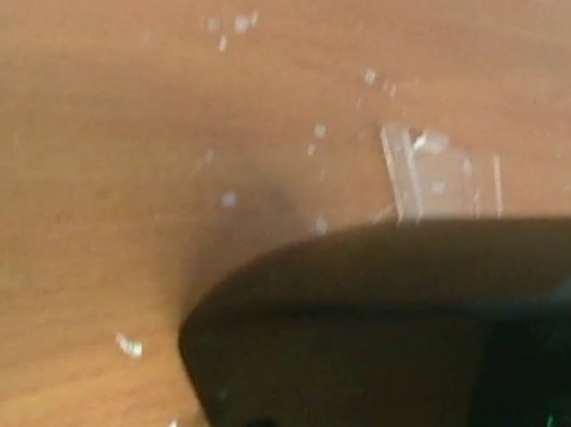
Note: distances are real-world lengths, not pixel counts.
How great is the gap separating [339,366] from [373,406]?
0.57 inches

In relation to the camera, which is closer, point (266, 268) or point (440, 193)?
point (266, 268)

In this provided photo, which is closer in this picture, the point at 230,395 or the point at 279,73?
the point at 230,395

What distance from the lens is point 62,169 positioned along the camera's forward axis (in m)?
0.243

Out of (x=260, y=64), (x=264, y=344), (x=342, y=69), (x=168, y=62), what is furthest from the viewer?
(x=342, y=69)

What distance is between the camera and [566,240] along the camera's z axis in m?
0.190

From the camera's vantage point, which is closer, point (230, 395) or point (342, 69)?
point (230, 395)

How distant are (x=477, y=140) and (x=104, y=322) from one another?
0.260 m

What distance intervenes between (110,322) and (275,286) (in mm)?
57

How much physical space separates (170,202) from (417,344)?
0.120 metres

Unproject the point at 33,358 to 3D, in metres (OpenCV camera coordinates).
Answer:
(-0.077, 0.044, 0.220)

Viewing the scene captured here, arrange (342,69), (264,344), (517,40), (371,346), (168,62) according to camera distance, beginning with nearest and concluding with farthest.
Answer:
(371,346) < (264,344) < (168,62) < (342,69) < (517,40)

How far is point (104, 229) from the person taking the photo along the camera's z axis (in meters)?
0.247

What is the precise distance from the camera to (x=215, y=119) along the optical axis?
0.959ft

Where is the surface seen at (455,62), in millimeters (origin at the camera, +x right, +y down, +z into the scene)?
(103, -91, 424)

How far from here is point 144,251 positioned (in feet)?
0.833

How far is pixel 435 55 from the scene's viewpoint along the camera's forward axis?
1.354 ft

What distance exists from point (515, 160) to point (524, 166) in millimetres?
10

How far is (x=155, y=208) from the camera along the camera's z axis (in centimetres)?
26.2

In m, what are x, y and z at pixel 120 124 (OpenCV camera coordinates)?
(-0.060, -0.033, 0.263)

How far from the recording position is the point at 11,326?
0.218 metres

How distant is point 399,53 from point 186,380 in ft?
0.733

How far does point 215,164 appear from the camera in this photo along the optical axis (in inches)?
11.25
